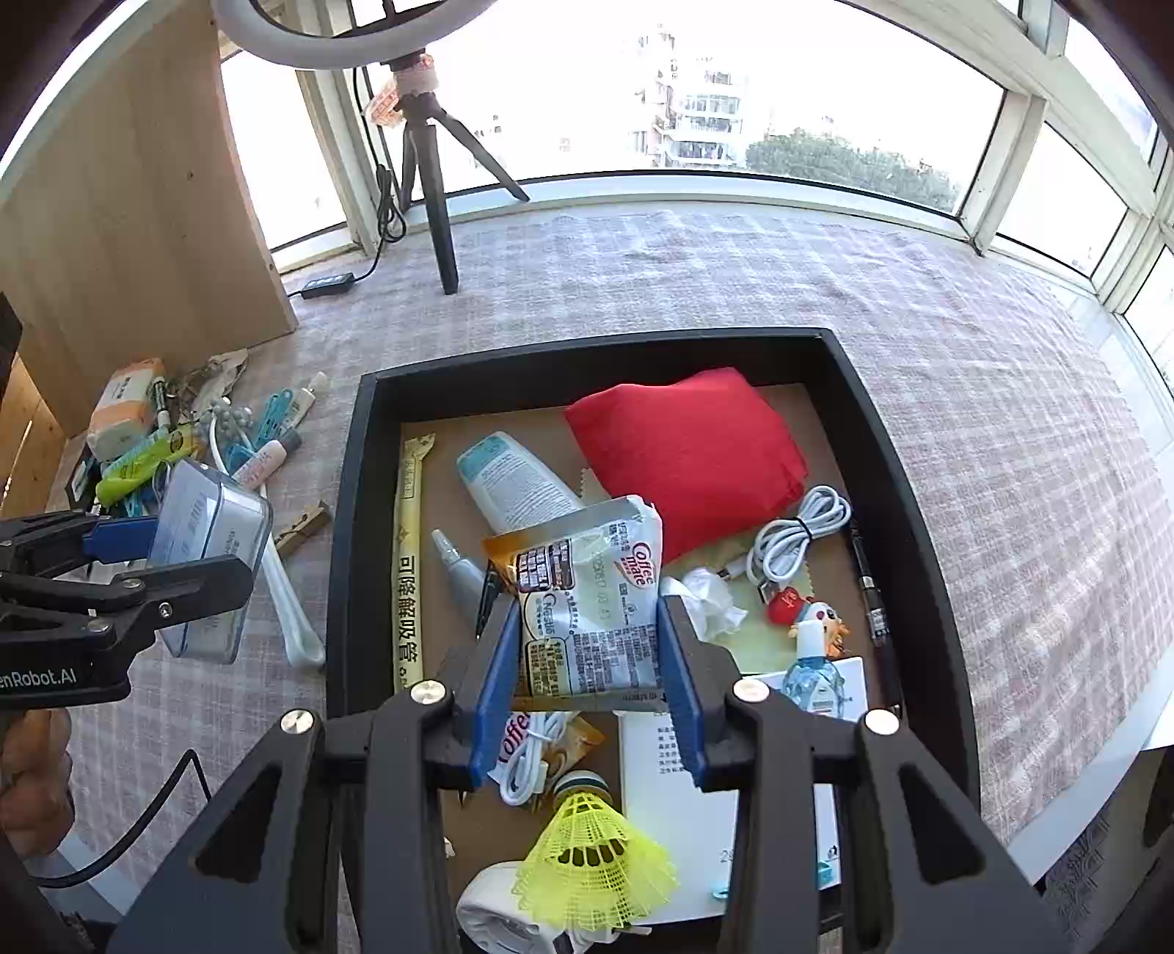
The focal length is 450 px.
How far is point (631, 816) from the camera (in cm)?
15.1
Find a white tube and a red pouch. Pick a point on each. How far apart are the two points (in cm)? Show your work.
White tube: pixel (514, 481), depth ≈ 23.9 cm
Red pouch: pixel (690, 463), depth ≈ 21.9 cm
Difference across the image ≈ 9.0 cm
Depth difference = 23.9 - 21.9 = 2.0 cm
Total distance = √(difference across the image² + depth difference²) = √(9.0² + 2.0²) = 9.2 cm
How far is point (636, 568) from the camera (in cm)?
11.6
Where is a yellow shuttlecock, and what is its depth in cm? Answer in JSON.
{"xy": [595, 852], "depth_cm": 14.2}
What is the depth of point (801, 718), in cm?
6.7
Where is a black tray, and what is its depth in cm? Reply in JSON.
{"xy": [353, 514], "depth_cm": 21.2}
